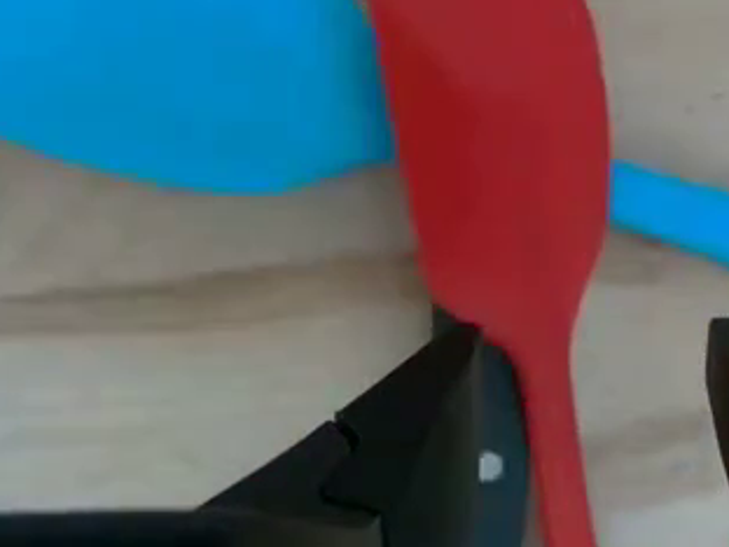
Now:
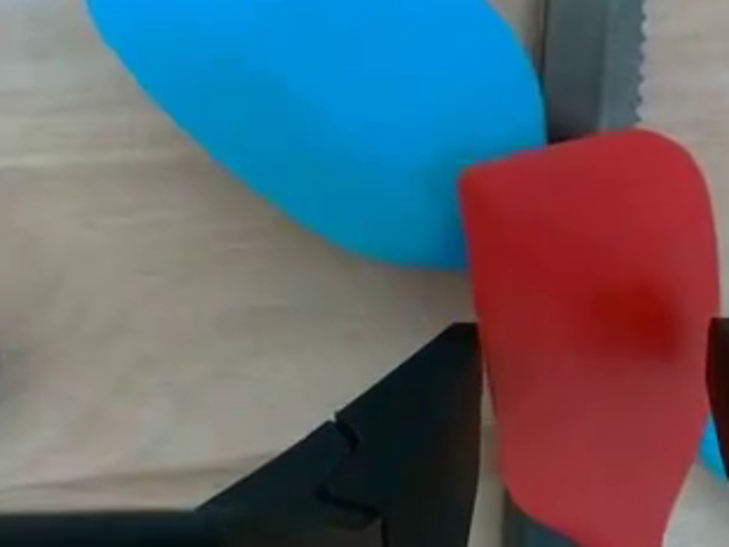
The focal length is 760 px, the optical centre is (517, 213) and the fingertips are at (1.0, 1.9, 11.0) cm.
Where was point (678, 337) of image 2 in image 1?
[576, 150]
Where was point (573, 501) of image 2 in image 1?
[489, 299]
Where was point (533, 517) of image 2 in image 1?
[455, 318]
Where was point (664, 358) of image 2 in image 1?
[564, 167]
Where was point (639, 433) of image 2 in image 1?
[543, 235]
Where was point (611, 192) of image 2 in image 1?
[502, 5]
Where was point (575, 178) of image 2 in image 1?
out of view
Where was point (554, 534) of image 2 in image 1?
[475, 336]
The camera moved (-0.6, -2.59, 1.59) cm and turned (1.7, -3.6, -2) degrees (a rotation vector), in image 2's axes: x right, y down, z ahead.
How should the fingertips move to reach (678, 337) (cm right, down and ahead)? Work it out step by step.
Same point in image 1: (576, 150)
Lens distortion: small
Without the rotation = (576, 150) rotated by (-1.7, 3.6, 2) degrees = (626, 175)
Disparity in y = 175 - 337 = -162 px
Pixels from centre = 175 - 213 = -38 px
Depth = (focal length * move down - pixels from centre * move ahead) / disparity = (760 * (-2.59) - (-38) * 1.59) / (-162) = (-1968.4 - (-60.42)) / (-162) = -1907.98 / (-162) = 11.8 cm
Right of the camera = (x - centre x) * depth / focal length = (678 - 517) * 11.8 / 760 = 2.5 cm
Down from the camera = (y - centre y) * depth / focal length = (337 - 213) * 11.8 / 760 = 1.9 cm
From the fingertips = (right, down, depth) - fingertips = (2.5, 1.9, 11.8) - (1.0, 1.9, 11.0) = (1.5, 0.0, 0.8) cm
Between the fingers? maybe
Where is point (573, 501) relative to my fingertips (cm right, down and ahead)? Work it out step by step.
Same point in image 1: (489, 299)
Lens distortion: small
Without the rotation = (489, 299) rotated by (-1.7, 3.6, 2) degrees = (533, 322)
Disparity in y = 322 - 501 = -179 px
Pixels from centre = 322 - 213 = 109 px
Depth = (focal length * move down - pixels from centre * move ahead) / disparity = (760 * (-2.59) - 109 * 1.59) / (-179) = (-1968.4 - 173.31) / (-179) = -2141.71 / (-179) = 12.0 cm
Right of the camera = (x - centre x) * depth / focal length = (573 - 517) * 12.0 / 760 = 0.9 cm
Down from the camera = (y - centre y) * depth / focal length = (501 - 213) * 12.0 / 760 = 4.5 cm
From the fingertips = (right, down, depth) - fingertips = (0.9, 4.5, 12.0) - (1.0, 1.9, 11.0) = (-0.1, 2.6, 1.0) cm
Between the fingers? no
